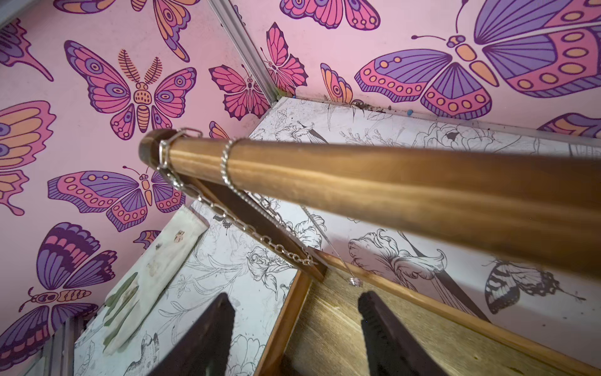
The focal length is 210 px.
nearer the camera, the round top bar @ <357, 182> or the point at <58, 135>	The round top bar @ <357, 182>.
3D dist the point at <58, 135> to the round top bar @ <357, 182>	0.57 m.
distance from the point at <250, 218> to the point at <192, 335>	0.08 m.
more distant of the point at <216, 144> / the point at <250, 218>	The point at <250, 218>.
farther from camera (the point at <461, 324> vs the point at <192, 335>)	The point at <461, 324>.
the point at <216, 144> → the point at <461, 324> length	0.26 m.
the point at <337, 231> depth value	0.31 m.
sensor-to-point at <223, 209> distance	0.13 m.
